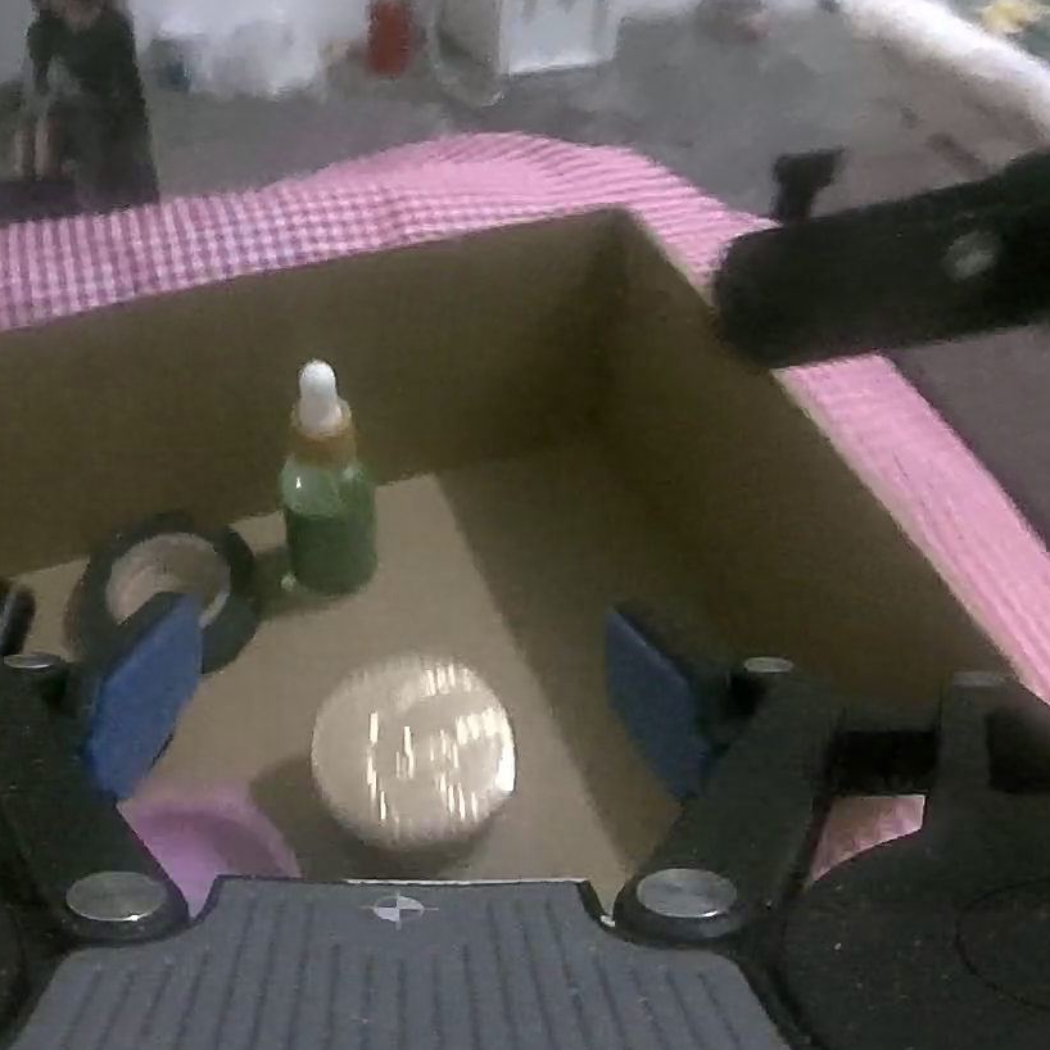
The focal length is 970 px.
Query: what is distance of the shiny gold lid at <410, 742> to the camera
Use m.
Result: 0.256 m
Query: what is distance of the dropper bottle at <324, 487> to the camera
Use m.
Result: 0.311 m
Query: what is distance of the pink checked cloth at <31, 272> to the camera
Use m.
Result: 0.443 m
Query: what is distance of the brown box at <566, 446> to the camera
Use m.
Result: 0.394 m
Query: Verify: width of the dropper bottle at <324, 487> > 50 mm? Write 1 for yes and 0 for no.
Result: 0
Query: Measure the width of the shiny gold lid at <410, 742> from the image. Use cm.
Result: 5.6 cm
